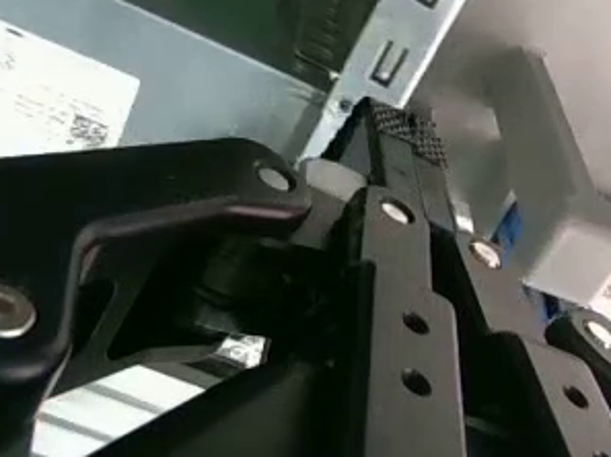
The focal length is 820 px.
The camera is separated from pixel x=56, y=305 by 8 centimetres.
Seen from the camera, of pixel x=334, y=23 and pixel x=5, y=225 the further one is pixel x=334, y=23.
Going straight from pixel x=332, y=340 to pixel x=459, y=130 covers 30 centimetres.
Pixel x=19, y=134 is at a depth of 23 centimetres.
